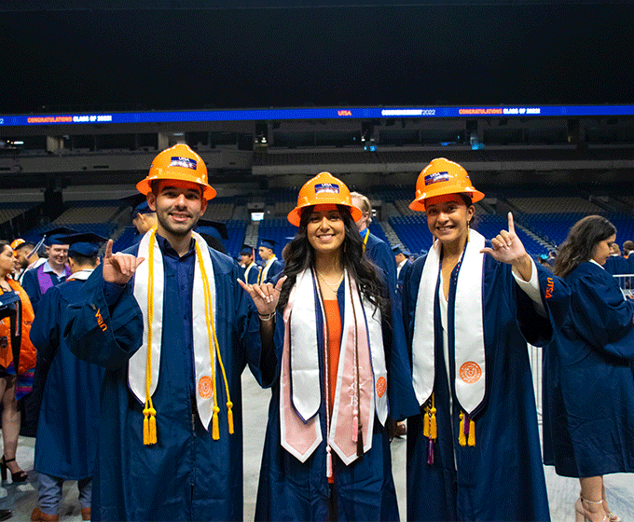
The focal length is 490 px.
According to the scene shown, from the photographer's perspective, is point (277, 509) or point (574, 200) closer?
point (277, 509)

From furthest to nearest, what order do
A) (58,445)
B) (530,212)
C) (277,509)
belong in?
(530,212)
(58,445)
(277,509)

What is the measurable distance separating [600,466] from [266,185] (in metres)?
23.0

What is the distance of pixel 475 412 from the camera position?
212 cm

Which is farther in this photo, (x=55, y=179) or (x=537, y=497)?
(x=55, y=179)

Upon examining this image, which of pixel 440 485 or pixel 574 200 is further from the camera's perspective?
pixel 574 200

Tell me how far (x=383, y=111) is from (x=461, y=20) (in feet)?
18.7

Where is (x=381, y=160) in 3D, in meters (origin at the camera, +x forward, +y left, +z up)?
(23.86, -3.15, 4.87)

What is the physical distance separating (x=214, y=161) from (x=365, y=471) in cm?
2283

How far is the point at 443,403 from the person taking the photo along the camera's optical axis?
2230 mm

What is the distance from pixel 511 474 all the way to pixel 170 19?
23.4m

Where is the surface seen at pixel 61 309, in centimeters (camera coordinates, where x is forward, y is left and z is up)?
(315, 164, -31)

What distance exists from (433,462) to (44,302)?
258 cm

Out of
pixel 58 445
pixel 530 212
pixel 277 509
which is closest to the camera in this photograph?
pixel 277 509

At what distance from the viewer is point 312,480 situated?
2.05 meters

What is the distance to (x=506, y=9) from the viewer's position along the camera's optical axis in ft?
69.6

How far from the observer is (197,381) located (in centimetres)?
198

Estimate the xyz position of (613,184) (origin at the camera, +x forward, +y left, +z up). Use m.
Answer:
(24.73, -14.91, 3.87)

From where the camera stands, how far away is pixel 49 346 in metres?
3.27

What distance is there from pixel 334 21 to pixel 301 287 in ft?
73.0

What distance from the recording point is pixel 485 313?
2.20 m

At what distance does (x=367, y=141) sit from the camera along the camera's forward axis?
23859 mm

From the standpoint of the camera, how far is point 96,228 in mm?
19859
